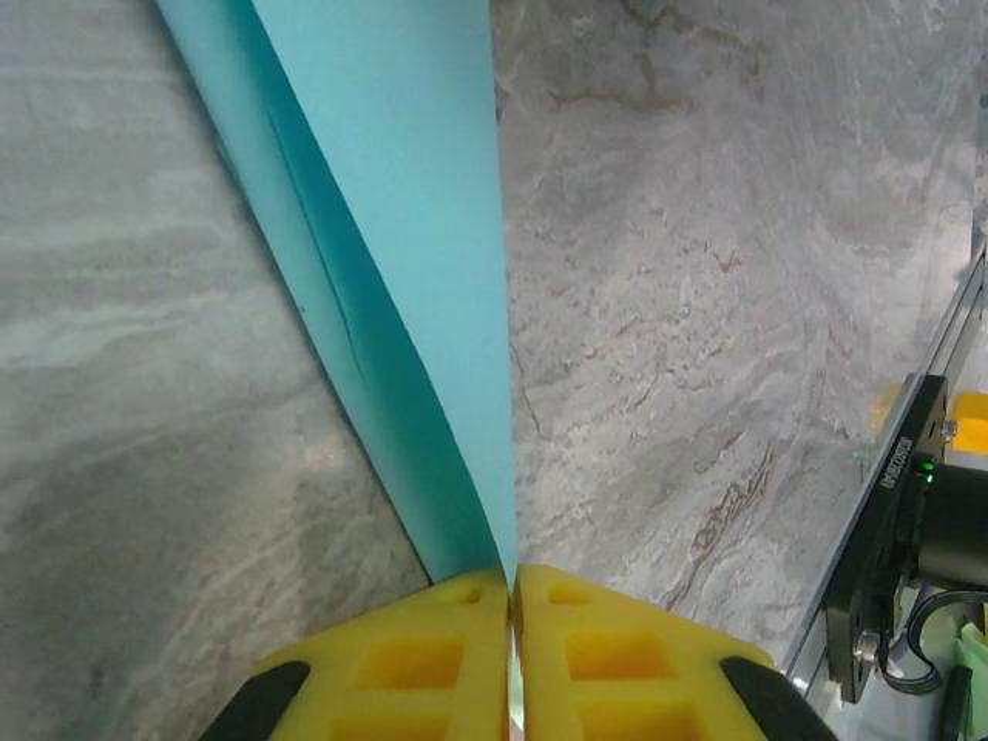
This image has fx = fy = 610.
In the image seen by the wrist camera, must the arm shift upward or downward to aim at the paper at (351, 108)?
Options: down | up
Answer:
up
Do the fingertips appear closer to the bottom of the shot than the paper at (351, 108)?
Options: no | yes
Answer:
yes
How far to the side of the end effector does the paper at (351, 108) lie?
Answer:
Left 1.8 centimeters
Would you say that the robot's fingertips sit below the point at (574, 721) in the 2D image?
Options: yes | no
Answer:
no
